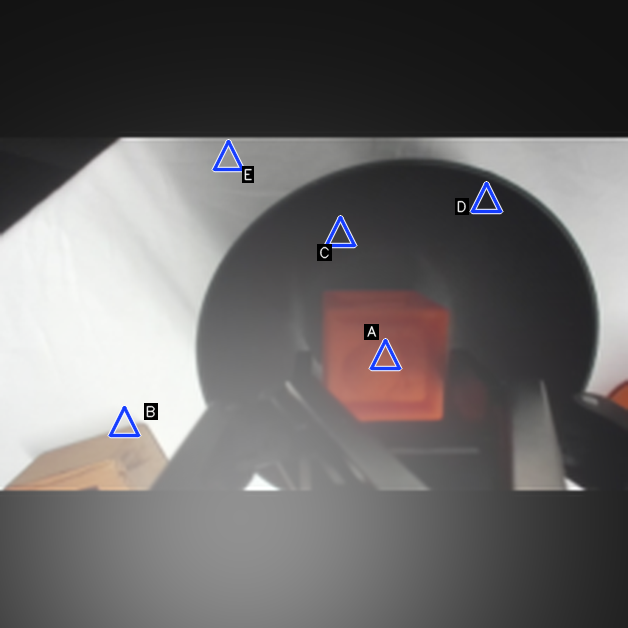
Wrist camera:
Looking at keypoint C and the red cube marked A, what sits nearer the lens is the red cube marked A.
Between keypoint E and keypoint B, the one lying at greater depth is keypoint B.
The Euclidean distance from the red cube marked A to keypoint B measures 20 cm.
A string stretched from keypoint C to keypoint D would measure 7 cm.
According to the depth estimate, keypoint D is 14 cm from the camera.
